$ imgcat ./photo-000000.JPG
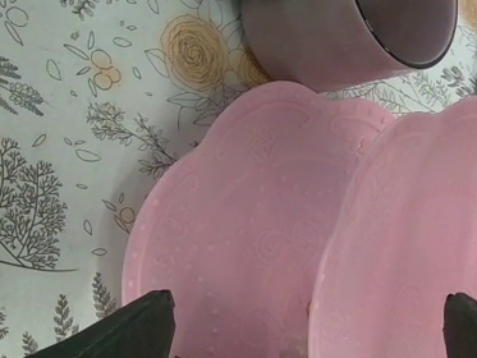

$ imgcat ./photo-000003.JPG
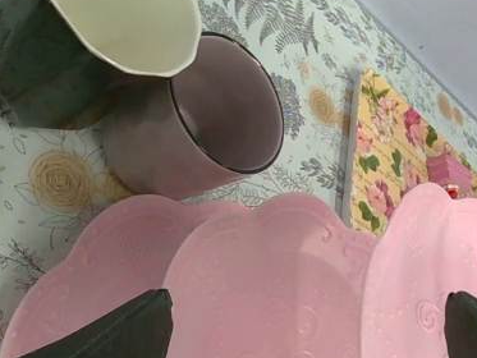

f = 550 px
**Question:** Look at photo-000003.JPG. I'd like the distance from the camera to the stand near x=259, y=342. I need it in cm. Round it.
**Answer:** 27

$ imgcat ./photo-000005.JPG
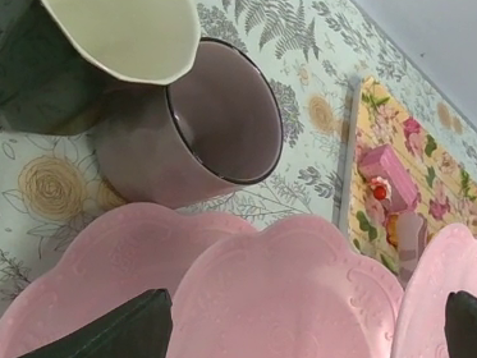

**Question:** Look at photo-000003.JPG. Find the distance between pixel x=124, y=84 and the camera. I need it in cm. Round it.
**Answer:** 27

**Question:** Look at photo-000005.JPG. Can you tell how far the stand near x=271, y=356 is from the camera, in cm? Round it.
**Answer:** 26

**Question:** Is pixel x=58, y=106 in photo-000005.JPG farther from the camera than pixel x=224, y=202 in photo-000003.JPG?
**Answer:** No.

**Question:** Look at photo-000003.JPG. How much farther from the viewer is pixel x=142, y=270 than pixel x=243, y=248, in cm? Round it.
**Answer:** 9

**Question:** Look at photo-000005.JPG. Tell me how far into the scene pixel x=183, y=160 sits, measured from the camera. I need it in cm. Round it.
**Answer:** 31

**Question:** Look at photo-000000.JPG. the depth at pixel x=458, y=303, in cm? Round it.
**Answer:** 13

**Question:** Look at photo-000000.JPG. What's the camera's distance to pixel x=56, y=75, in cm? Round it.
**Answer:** 25

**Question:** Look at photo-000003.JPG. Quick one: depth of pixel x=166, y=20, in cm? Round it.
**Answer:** 30

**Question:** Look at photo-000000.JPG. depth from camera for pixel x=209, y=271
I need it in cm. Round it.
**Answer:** 28

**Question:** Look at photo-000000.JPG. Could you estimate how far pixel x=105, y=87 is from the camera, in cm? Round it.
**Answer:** 27

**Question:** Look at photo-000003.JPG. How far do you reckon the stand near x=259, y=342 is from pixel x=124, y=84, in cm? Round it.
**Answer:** 14

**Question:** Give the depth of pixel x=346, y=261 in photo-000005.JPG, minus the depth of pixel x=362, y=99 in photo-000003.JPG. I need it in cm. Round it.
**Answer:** -30

